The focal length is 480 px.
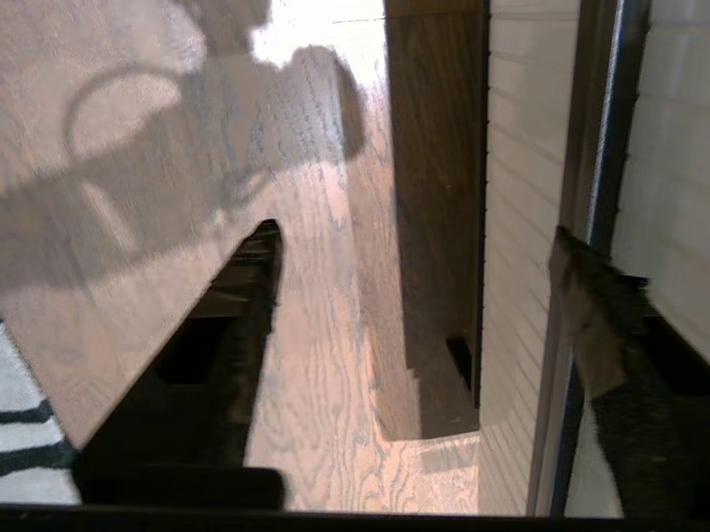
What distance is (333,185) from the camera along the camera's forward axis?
0.442 metres

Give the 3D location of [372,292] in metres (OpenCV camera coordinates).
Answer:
(0.018, 0.028, 0.499)

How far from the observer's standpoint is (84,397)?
51.8 centimetres

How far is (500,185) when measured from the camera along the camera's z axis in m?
0.301

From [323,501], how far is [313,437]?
0.113m

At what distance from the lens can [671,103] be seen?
139 millimetres

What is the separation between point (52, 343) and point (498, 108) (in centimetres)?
47.0

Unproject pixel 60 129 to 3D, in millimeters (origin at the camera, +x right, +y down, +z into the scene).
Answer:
(-241, -112, 399)

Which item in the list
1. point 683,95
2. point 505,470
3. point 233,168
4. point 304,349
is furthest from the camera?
point 304,349

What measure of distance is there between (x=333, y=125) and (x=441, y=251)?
166mm

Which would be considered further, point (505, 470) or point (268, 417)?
point (268, 417)

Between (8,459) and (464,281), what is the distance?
1.760 feet

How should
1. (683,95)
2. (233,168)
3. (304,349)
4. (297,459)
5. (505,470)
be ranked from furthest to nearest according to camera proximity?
(297,459) > (304,349) > (233,168) > (505,470) > (683,95)

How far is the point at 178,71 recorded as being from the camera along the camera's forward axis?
1.273ft

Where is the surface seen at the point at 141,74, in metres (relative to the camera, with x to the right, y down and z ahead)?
(-0.170, -0.153, 0.387)

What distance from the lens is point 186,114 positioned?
0.404m

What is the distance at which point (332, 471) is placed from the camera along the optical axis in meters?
0.615

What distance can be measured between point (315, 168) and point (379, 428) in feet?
1.103

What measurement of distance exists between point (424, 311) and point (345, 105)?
23.1 cm

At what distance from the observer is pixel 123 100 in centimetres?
39.4

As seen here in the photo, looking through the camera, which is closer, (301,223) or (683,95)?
(683,95)

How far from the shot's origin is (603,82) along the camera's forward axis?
0.152 m
